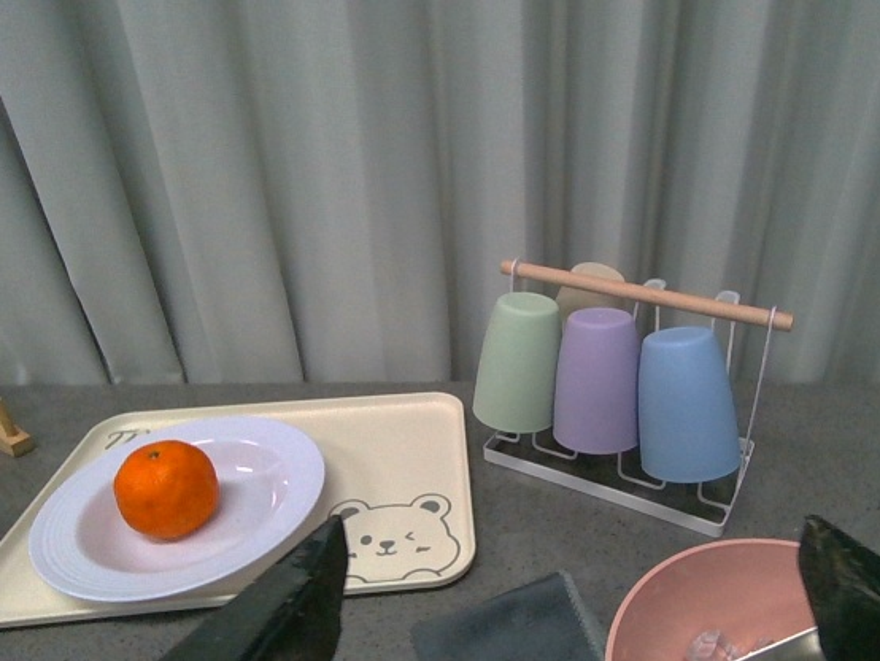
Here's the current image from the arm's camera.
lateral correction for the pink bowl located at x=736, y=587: right 13.1 centimeters
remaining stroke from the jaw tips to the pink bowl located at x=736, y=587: 19.9 centimeters
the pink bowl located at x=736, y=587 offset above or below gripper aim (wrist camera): down 23.0 centimeters
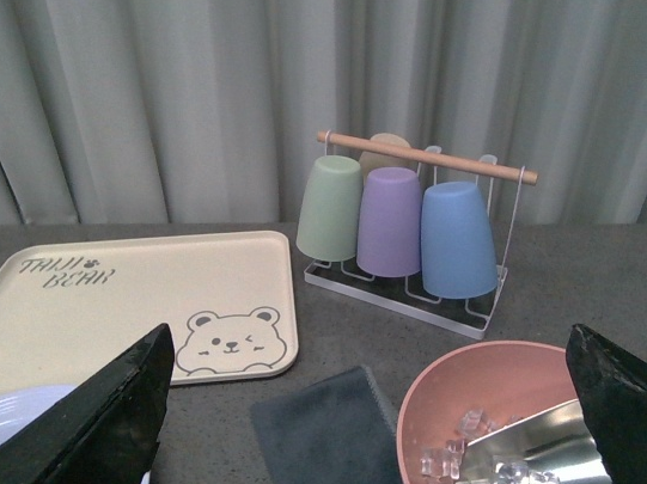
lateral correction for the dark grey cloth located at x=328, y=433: left 0.4 centimeters
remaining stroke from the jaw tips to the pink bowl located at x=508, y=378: 19.9 centimeters
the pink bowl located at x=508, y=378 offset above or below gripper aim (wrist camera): down 23.0 centimeters
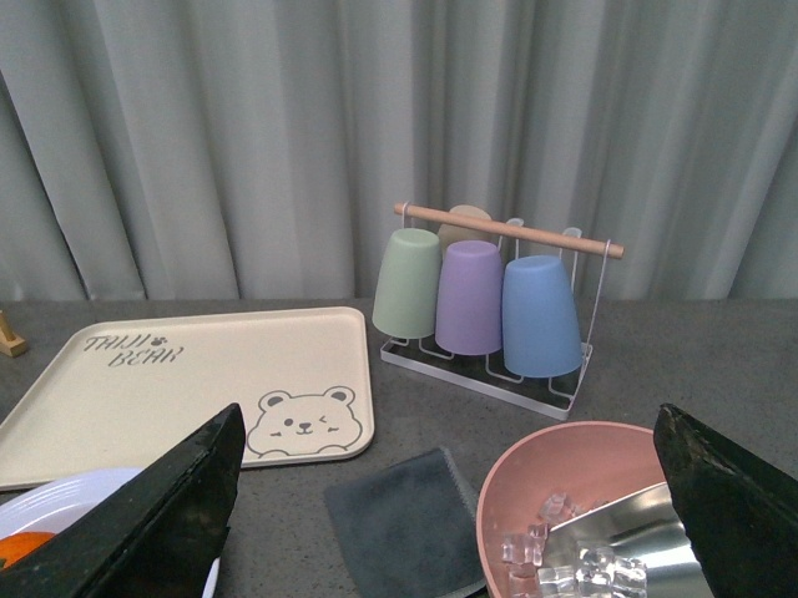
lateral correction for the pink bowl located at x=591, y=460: right 14.2 centimeters
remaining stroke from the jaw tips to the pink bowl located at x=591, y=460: 19.9 centimeters
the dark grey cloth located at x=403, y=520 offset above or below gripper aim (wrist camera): down 29.2 centimeters
